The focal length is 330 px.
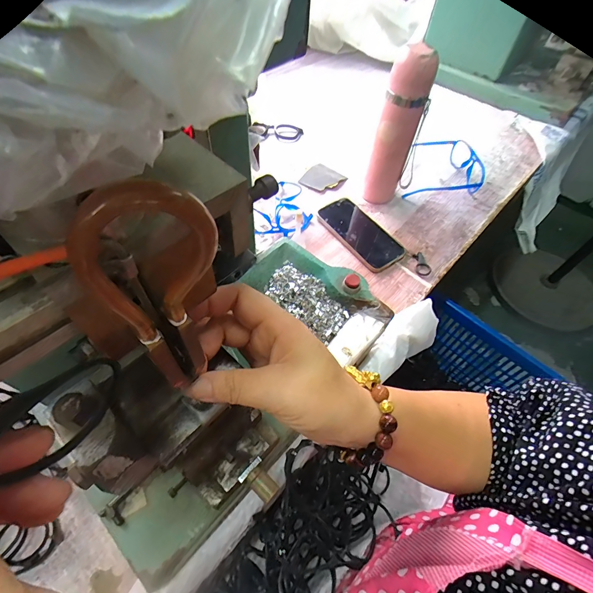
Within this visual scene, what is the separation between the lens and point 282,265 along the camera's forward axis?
0.460 m

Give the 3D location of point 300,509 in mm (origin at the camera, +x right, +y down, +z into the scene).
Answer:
(4, 223, 349)

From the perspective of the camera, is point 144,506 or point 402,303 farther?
point 402,303

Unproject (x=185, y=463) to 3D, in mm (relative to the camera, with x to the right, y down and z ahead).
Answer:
(-87, 131, 262)

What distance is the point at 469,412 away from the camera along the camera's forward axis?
0.901 ft

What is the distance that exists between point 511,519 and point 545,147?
2.872 ft

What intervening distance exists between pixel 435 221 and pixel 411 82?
0.246m

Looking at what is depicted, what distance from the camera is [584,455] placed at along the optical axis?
0.226 m

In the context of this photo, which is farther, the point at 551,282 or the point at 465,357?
the point at 551,282

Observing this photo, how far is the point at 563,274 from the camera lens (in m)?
1.385

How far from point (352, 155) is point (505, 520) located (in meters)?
0.595

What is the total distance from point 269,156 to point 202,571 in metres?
0.732

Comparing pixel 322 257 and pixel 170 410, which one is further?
pixel 322 257

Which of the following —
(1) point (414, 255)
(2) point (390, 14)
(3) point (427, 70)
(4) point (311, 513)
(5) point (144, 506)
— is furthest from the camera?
(2) point (390, 14)

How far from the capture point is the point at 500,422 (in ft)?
0.891

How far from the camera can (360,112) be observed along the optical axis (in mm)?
578

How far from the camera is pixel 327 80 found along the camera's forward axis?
44.00 inches

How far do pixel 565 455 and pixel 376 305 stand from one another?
8.95 inches

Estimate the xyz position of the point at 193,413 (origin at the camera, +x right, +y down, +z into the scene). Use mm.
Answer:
(-68, 78, 221)

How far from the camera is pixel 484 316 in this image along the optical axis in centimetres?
140.8

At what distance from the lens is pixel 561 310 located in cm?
135.9

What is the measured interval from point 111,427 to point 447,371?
1.085 metres

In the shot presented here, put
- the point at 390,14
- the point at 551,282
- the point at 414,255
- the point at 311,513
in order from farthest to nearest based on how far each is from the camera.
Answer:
1. the point at 551,282
2. the point at 390,14
3. the point at 414,255
4. the point at 311,513
